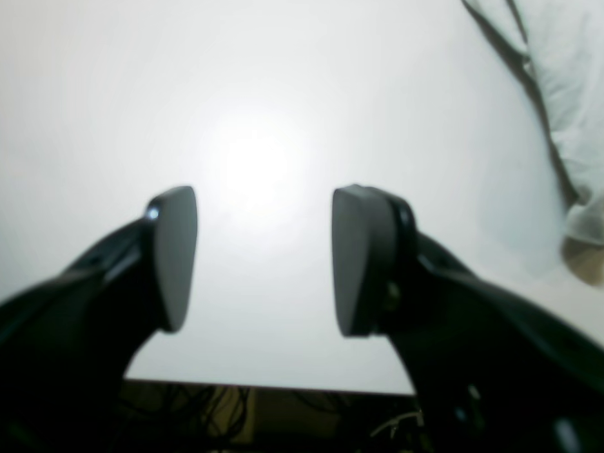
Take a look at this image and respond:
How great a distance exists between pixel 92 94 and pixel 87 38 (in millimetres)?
81

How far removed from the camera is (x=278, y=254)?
0.218 metres

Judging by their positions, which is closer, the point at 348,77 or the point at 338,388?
the point at 338,388

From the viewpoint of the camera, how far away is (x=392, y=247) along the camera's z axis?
7.6cm

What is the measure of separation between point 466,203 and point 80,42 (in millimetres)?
368

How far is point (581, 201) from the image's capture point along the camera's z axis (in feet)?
0.662

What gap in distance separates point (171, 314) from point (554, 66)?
0.895 ft

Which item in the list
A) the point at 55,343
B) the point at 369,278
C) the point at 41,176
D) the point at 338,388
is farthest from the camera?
the point at 41,176

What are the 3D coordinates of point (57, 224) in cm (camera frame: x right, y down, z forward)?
(-17.5, -0.1, 23.5)

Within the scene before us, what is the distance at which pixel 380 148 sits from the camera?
0.248m

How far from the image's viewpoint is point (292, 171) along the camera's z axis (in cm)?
24.3

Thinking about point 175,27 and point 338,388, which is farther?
point 175,27

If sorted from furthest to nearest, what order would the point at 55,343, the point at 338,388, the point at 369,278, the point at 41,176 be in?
the point at 41,176
the point at 338,388
the point at 369,278
the point at 55,343

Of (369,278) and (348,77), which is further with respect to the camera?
(348,77)

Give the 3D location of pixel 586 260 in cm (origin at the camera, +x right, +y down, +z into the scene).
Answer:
(15.7, 1.9, 20.7)

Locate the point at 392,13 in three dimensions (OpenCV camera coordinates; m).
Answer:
(0.076, -0.181, 0.306)

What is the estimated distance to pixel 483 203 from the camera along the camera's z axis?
0.225 metres

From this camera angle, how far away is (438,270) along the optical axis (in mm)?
76

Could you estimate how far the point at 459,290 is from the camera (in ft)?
0.230

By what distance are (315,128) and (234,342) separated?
15.8cm

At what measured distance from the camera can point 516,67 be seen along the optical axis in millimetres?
271

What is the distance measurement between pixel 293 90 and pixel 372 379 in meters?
0.211

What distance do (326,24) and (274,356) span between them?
0.896 feet
